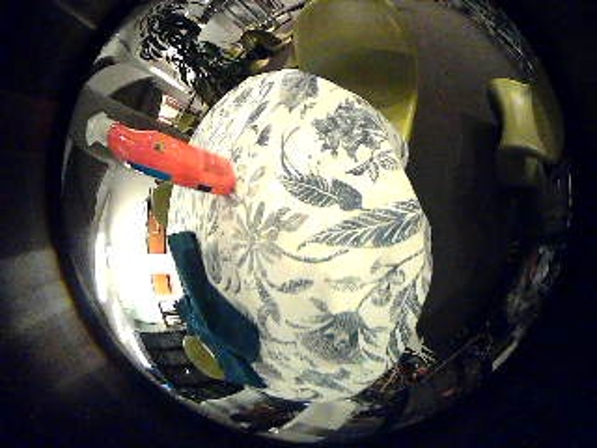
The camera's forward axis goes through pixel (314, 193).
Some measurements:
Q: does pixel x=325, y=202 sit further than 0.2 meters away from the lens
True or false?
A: false
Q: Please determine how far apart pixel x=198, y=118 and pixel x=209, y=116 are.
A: about 2.327 meters
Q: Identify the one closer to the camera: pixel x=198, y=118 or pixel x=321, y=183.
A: pixel x=321, y=183
